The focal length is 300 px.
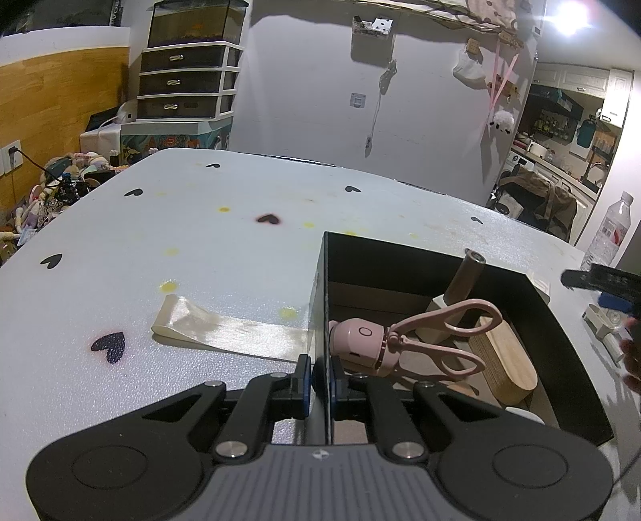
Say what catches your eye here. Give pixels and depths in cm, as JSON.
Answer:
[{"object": "white table", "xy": [200, 240], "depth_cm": 29.9}, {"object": "black box", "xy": [440, 263], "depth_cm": 22.9}, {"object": "wooden block", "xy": [506, 360], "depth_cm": 20.6}, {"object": "pink clip-on fan", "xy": [360, 341], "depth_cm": 20.4}]

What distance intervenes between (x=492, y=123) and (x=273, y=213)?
1.086 m

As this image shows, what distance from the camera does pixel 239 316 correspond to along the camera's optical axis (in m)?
0.230

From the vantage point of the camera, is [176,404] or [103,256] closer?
[176,404]

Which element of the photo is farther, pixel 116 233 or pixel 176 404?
pixel 116 233

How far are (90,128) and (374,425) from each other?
1.315m

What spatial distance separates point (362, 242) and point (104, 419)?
21.7 centimetres

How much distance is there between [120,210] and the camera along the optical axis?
322 millimetres

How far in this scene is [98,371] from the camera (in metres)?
0.159

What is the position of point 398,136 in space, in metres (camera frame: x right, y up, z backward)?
(0.309, 0.609, -1.031)

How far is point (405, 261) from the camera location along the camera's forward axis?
0.752 ft

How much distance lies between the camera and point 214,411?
0.265 feet

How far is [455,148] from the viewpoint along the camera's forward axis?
102.1 centimetres

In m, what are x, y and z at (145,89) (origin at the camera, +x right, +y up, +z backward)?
(-0.612, 0.711, -0.735)

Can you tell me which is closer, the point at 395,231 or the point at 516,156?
the point at 395,231

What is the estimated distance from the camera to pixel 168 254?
10.66 inches

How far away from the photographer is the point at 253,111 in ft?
3.303

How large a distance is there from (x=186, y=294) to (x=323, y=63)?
107.3 centimetres
